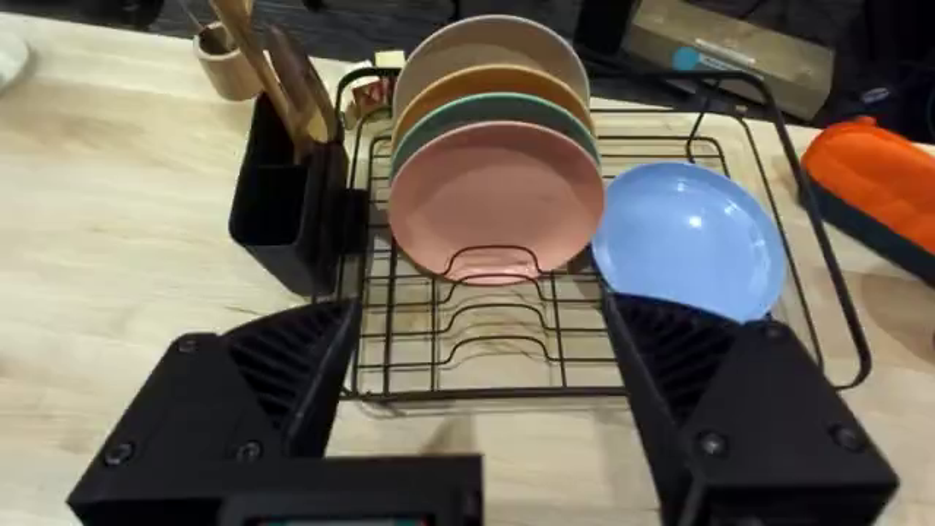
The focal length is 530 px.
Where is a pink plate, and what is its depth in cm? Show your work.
Location: (498, 184)
Endpoints: (389, 203), (602, 203)
Size in the image = 602 - 389 = 213 px
Real size ≈ 17.2 cm
Distance = focal length * real size / size in the image = 530 * 17.2 / 213 = 42.8 cm
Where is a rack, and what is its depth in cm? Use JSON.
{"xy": [446, 328], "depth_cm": 48.0}
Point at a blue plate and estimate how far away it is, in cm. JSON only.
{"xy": [687, 247], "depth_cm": 50.6}
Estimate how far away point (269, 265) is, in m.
0.397
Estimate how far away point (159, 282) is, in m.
0.490
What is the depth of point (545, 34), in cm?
43.0
